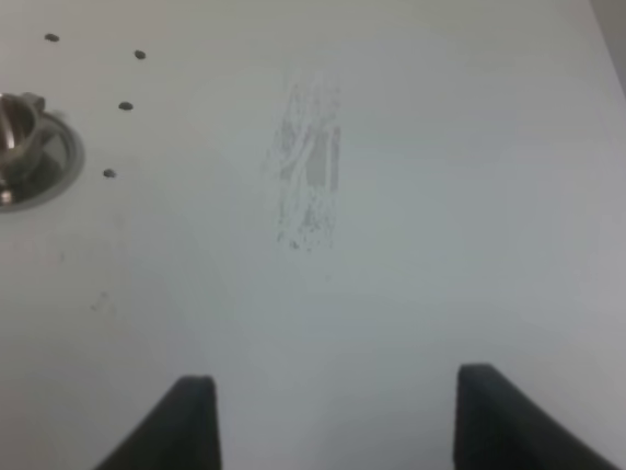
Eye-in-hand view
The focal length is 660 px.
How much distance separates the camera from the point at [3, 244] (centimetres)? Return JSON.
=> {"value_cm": 39.2}
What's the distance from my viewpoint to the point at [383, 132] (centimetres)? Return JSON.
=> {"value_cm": 47.8}
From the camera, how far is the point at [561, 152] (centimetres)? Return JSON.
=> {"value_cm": 47.8}
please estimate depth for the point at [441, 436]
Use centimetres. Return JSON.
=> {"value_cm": 34.0}
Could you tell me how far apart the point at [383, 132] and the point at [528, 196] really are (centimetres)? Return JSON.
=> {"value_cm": 11.0}
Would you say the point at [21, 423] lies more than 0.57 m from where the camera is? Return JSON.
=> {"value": false}
